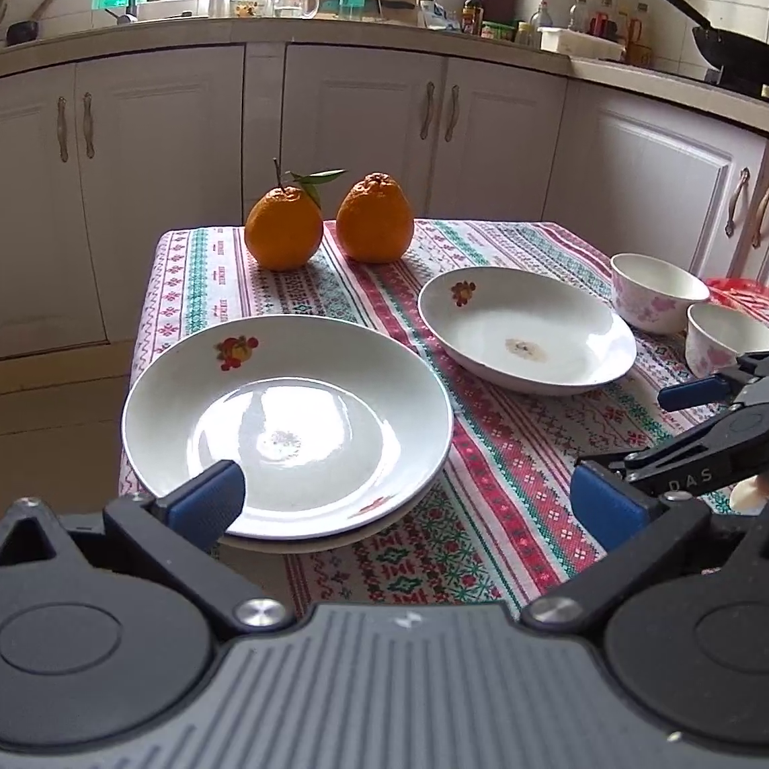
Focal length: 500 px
The span of the orange fruit @ (374, 221) from edge to edge is 0.079 m.
